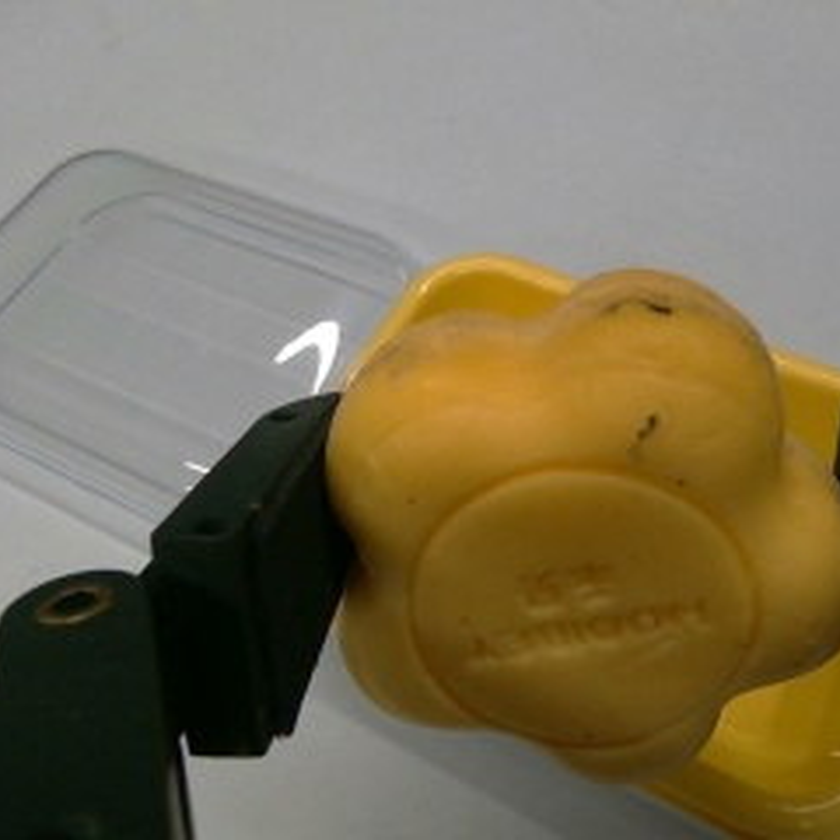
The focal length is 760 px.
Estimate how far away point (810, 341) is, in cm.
20.9
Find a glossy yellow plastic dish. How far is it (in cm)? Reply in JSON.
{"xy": [792, 771], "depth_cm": 13.1}
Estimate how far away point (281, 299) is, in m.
0.228
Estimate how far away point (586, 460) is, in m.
0.070
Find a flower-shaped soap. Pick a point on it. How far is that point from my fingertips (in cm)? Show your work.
Where the fingertips would meet: pixel (587, 463), depth ≈ 11.2 cm
Flower-shaped soap: pixel (607, 575), depth ≈ 7.4 cm
Forward = object depth - fingertip depth = 7.4 - 11.2 = -3.8 cm
Right of the fingertips ≈ -0.1 cm
Down from the fingertips ≈ 0.9 cm
Straight-line distance = √(forward² + right² + down²) = √((-3.8)² + (-0.1)² + 0.9²) = 3.9 cm
